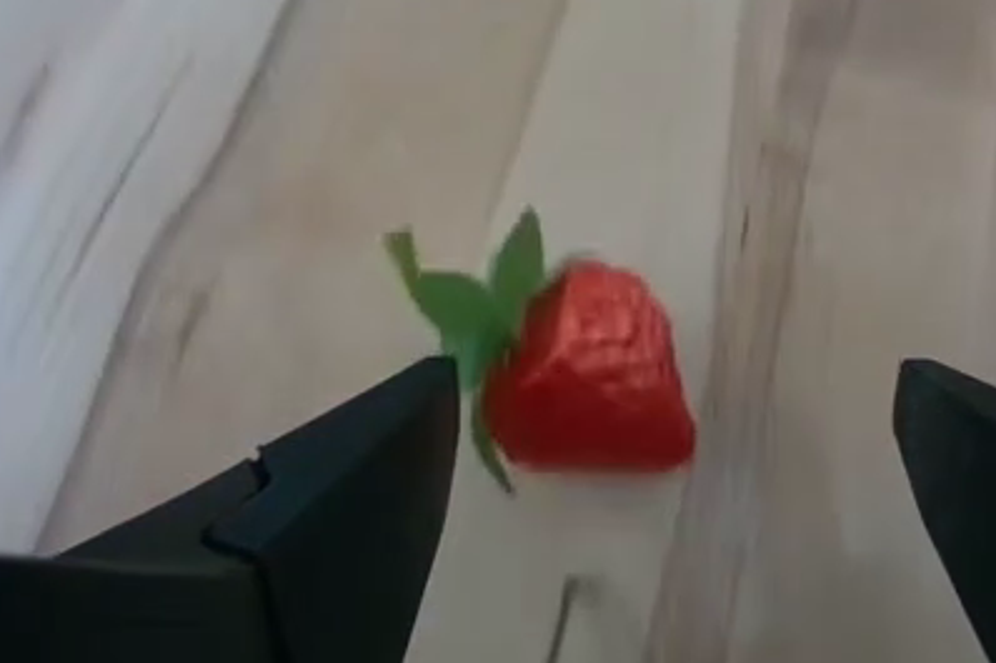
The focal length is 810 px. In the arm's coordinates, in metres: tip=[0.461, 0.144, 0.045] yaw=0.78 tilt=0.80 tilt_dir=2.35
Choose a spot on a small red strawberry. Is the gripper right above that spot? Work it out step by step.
Small red strawberry: pixel (589, 374)
Spot straight below the gripper: (677, 411)
Gap right in the picture ≈ -0.013 m
Gap up in the picture ≈ 0.003 m
Picture right, in the arm's axes = (cos(yaw), sin(yaw)) = (cos(0.78), sin(0.78)) = (0.711, 0.703)
Picture up, in the arm's axes = (-sin(yaw), cos(yaw)) = (-0.703, 0.711)
Move = gap right * picture right + gap up * picture up = -0.013 * (0.711, 0.703) + 0.003 * (-0.703, 0.711) = (-0.011, -0.007) m
Target = tip + move = (0.461, 0.144) + (-0.011, -0.007) = (0.450, 0.137) m
Distance to move = sqrt((-0.011)^2 + (-0.007)^2) = 0.013 m
Lined up (within 0.02 m)? 0.013 < 0.02, so yes
